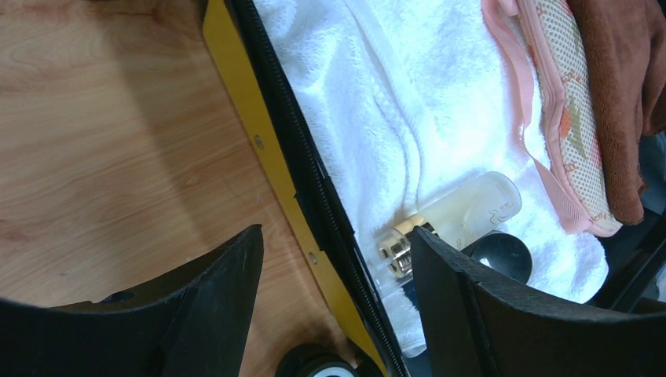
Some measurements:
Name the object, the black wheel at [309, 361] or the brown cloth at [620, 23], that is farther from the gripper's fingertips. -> the brown cloth
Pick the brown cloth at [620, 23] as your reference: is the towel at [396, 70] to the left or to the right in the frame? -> left
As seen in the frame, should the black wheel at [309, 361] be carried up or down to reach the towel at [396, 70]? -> up
